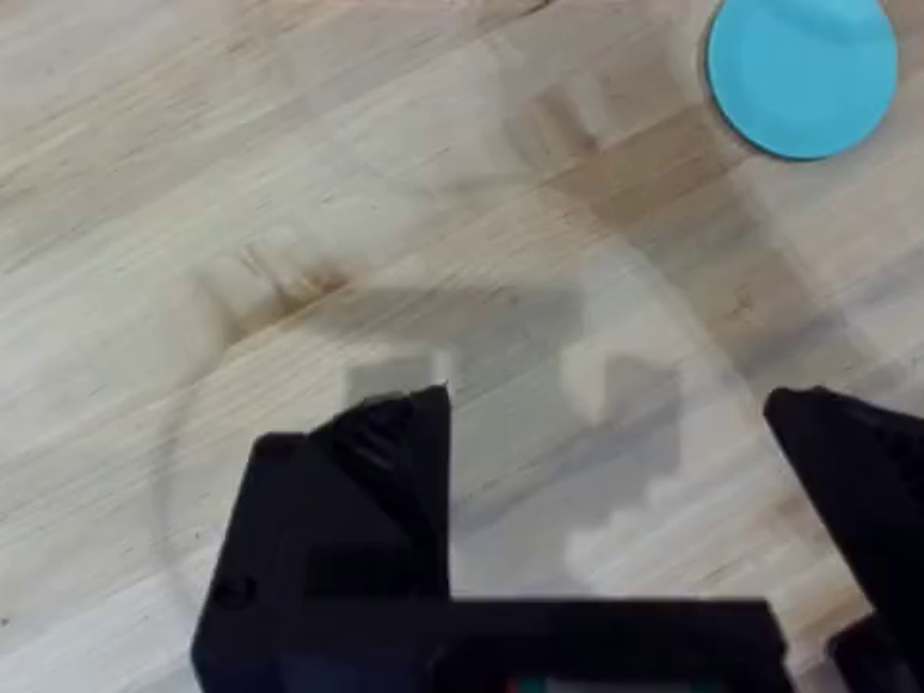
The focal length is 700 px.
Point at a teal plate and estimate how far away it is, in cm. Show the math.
Location: (799, 64)
Edge pixels: (709, 79), (896, 79)
Size in pixels = 896 − 709 = 187 px
Actual size ≈ 11.3 cm
Distance = focal length × actual size / size in pixels = 700 × 11.3 / 187 = 42.3 cm
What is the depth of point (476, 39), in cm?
40.3
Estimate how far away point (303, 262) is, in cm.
39.4
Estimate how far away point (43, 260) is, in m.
0.383
